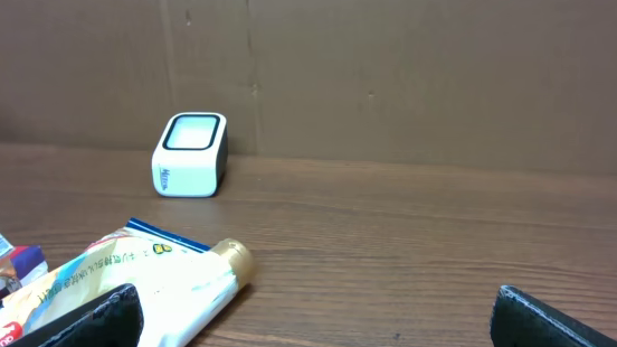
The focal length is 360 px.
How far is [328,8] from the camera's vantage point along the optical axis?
53.3 cm

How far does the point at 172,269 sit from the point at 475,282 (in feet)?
0.953

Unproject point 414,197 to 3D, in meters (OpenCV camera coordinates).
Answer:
(0.152, 0.034, 0.518)

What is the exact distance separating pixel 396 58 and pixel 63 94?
598 millimetres

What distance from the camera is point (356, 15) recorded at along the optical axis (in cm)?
53.1

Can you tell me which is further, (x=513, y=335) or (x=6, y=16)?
(x=6, y=16)

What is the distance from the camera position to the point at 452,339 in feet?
0.985

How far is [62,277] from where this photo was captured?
0.259 metres

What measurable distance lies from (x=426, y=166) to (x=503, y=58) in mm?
200

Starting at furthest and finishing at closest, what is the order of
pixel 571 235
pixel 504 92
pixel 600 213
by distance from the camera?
pixel 504 92 → pixel 600 213 → pixel 571 235

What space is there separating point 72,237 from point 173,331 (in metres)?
0.240

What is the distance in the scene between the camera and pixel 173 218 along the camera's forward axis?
467 mm

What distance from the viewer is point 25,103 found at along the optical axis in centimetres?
68.9

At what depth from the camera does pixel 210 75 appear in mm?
607

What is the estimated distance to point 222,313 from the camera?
1.072 ft

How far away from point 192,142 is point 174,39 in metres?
0.194

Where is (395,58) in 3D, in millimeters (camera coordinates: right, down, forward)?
(133, -175, 551)

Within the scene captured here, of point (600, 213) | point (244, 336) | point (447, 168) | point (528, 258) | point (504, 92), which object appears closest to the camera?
point (244, 336)

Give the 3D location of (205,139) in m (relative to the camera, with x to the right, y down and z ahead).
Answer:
(-0.149, -0.049, 0.525)

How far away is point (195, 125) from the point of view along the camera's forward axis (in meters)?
0.545

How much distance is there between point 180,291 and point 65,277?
0.081 m

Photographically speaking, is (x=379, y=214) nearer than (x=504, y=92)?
Yes

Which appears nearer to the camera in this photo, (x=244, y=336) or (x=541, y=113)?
(x=244, y=336)
